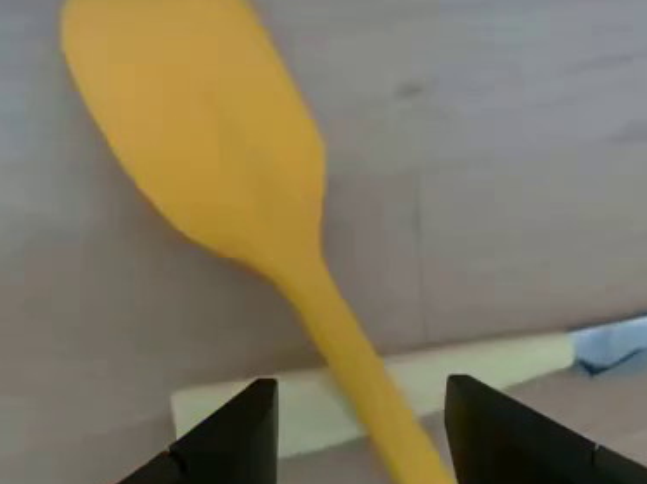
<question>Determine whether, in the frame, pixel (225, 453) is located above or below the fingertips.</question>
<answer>Pixel (225, 453) appears below the fingertips in the frame.</answer>
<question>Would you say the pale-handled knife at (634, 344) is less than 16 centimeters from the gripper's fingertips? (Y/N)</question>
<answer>Y</answer>
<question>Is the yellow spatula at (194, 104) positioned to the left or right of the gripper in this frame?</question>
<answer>Left, no doubt.</answer>
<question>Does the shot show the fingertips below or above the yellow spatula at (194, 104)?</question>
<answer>The fingertips appear below the yellow spatula at (194, 104) in the shot.</answer>
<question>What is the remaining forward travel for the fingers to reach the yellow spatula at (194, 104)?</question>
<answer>0.018 meters more.</answer>
